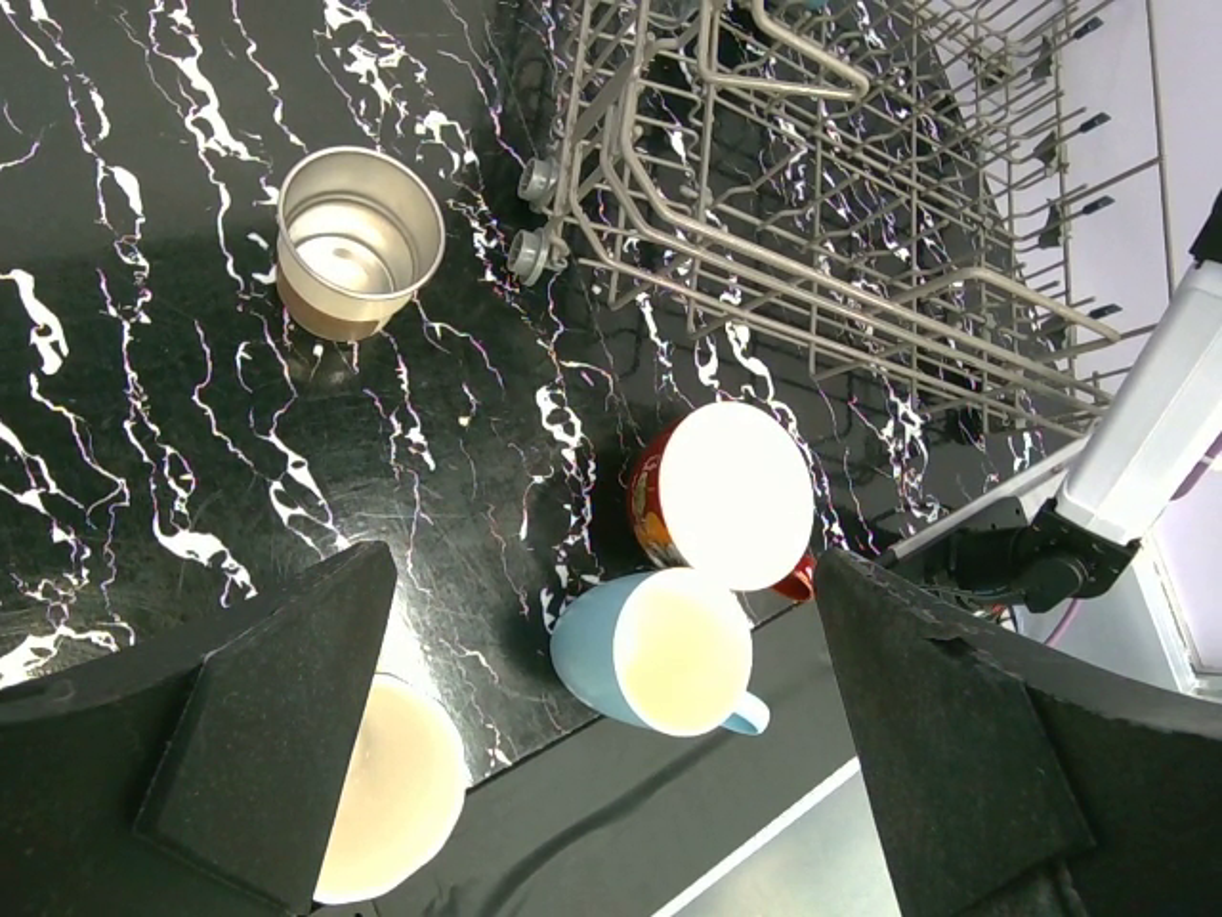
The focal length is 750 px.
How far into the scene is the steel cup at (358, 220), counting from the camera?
40.1 cm
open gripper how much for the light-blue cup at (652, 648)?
7.6 cm
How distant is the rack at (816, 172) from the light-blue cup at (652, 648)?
45.2 cm
